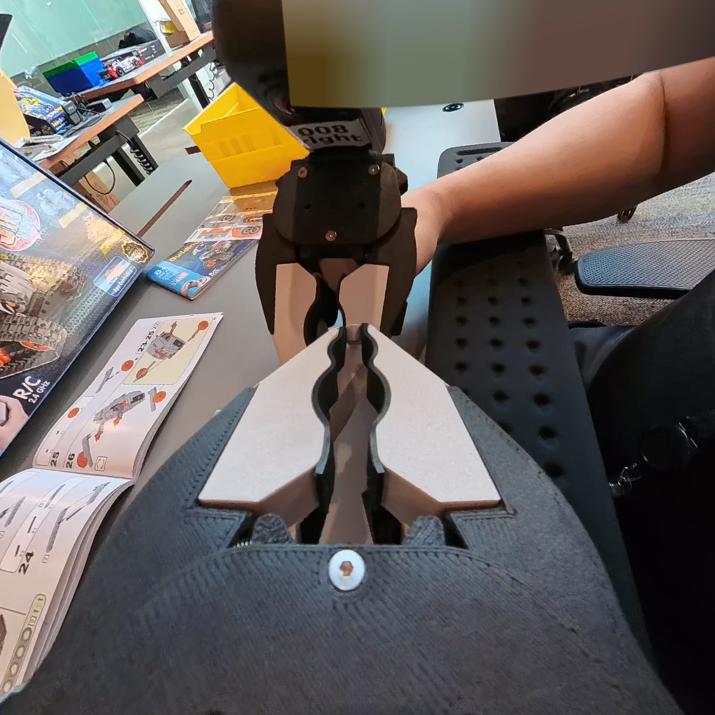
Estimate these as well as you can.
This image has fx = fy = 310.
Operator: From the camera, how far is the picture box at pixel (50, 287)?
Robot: 32.7 centimeters.
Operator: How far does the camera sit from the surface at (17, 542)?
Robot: 21.8 centimeters.
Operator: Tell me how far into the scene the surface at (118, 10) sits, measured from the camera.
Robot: 394.2 centimeters.
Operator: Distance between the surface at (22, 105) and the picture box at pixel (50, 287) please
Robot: 228.3 centimeters.
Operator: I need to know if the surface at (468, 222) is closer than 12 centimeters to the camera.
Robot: No.
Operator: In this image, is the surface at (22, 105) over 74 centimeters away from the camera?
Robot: Yes.
